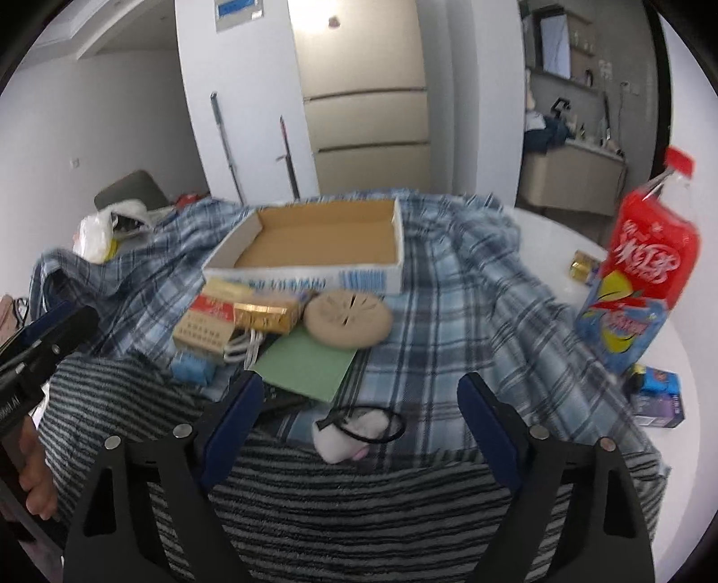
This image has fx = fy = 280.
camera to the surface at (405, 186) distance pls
116.8 cm
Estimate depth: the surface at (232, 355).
20.8 cm
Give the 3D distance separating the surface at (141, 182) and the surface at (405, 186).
117.9 cm
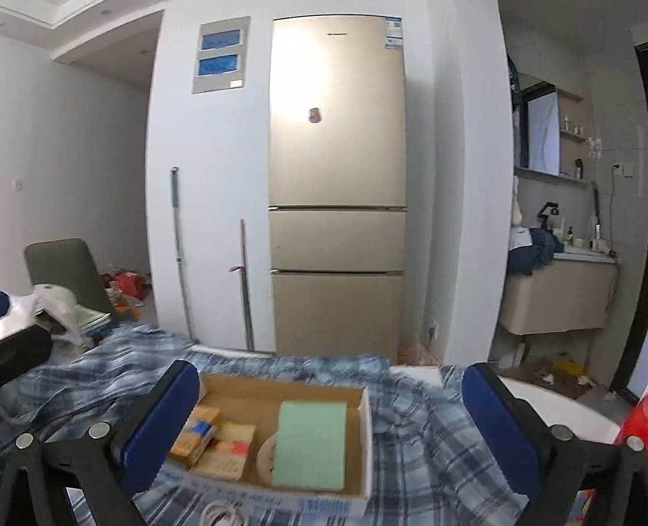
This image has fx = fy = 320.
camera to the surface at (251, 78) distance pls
151.8 cm
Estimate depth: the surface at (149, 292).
295.1 cm
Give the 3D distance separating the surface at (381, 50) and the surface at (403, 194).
59.1 cm
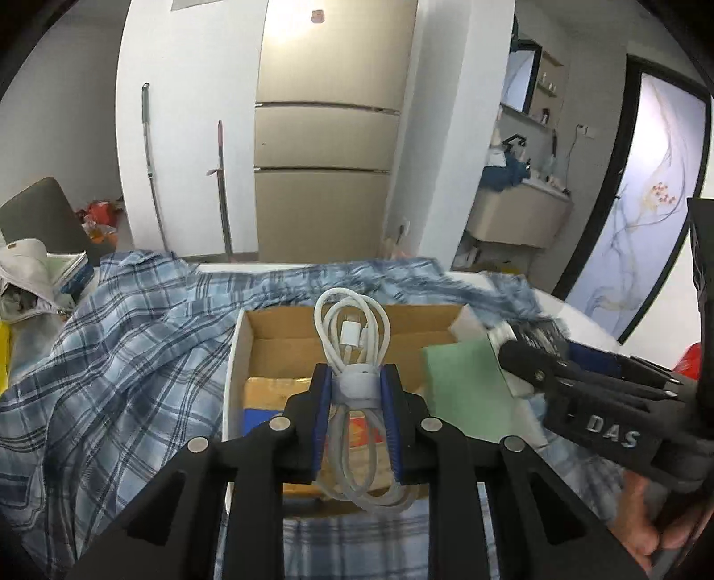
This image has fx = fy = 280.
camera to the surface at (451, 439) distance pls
6.8 cm
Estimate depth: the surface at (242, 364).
21.7 cm
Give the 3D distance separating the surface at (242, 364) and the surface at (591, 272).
208.4 cm
